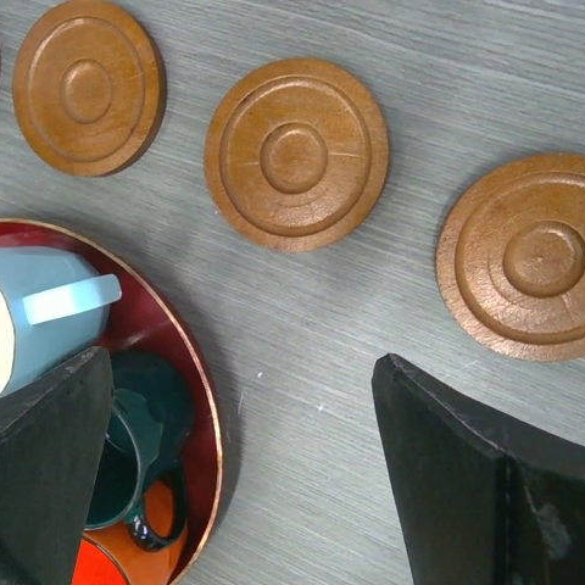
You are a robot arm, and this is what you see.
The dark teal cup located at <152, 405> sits 30.1 centimetres from the camera.
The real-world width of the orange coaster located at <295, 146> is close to 10.7 centimetres.
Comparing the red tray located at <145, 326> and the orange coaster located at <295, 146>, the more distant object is the red tray.
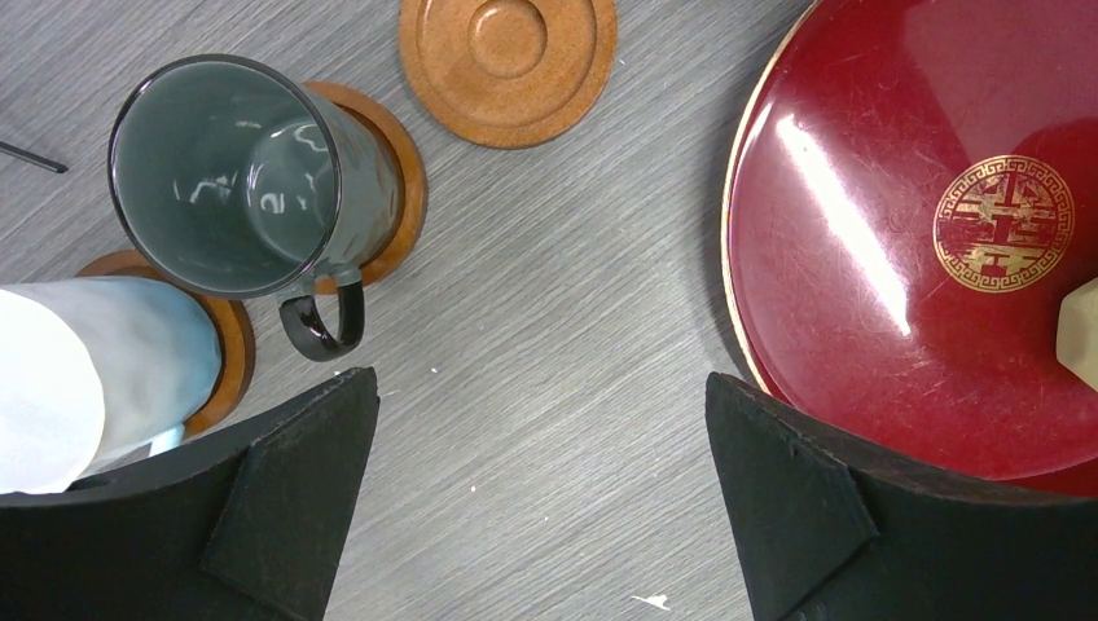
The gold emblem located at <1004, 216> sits 28.5 centimetres from the camera.
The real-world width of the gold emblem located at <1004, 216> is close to 6.9 centimetres.
